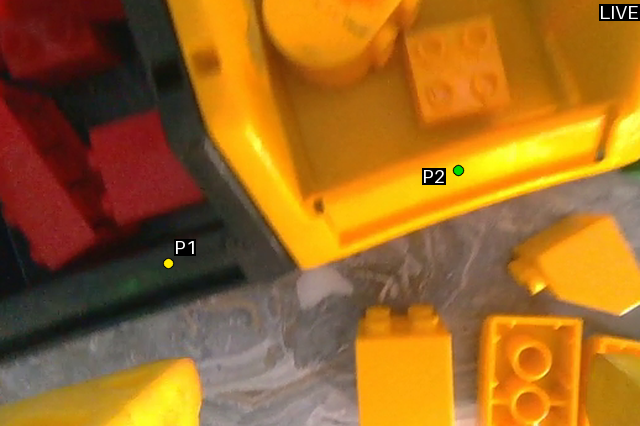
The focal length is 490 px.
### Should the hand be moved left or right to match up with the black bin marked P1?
Left

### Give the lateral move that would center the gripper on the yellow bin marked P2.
0.021 metres right

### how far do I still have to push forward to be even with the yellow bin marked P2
0.070 metres

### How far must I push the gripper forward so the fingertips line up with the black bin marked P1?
0.056 metres

